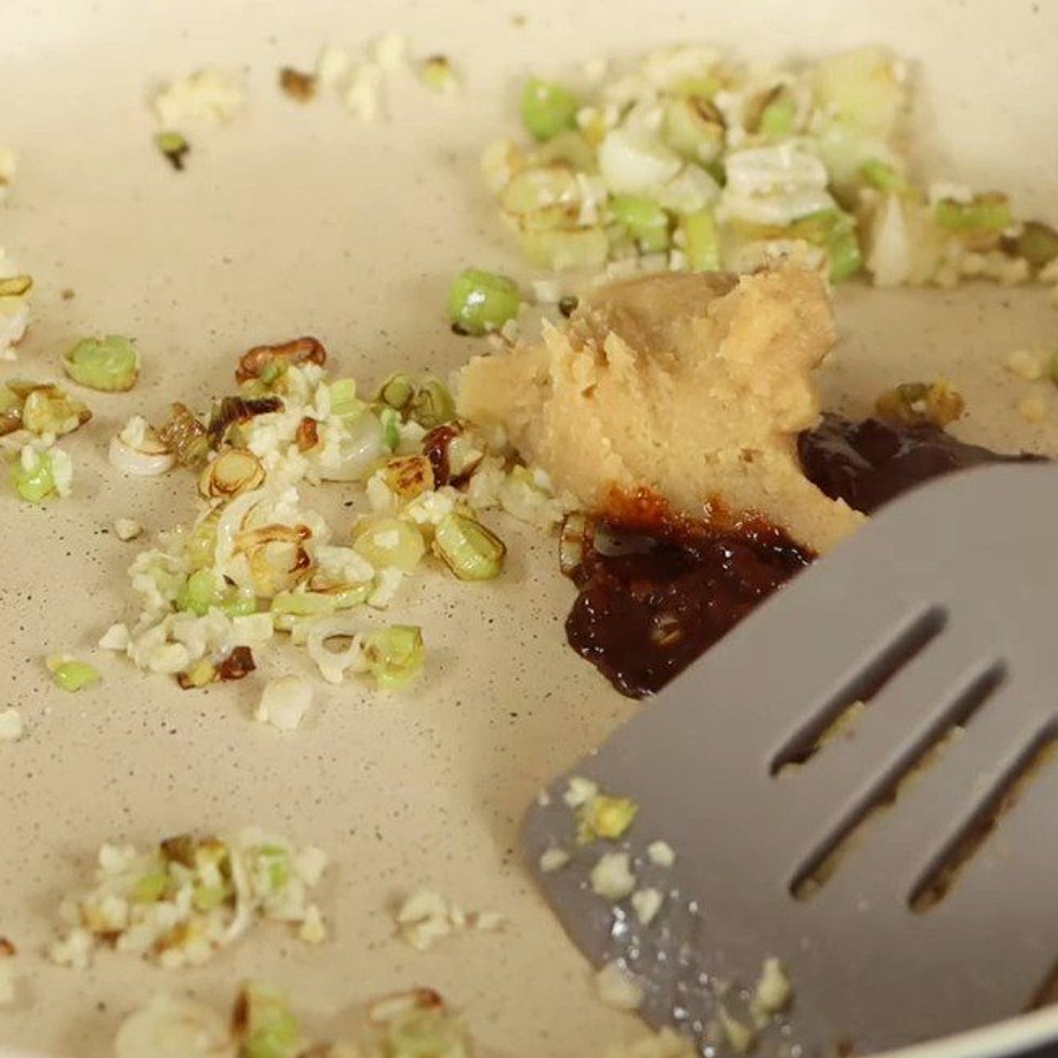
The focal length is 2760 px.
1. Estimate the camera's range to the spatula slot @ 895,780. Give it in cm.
33.5 centimetres
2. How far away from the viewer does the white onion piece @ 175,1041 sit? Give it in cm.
32.5 centimetres
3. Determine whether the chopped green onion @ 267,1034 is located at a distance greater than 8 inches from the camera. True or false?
True
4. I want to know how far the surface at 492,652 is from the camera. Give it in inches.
15.0 inches
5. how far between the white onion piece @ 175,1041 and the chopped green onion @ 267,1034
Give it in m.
0.011 metres
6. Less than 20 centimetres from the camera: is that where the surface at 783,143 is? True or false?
False
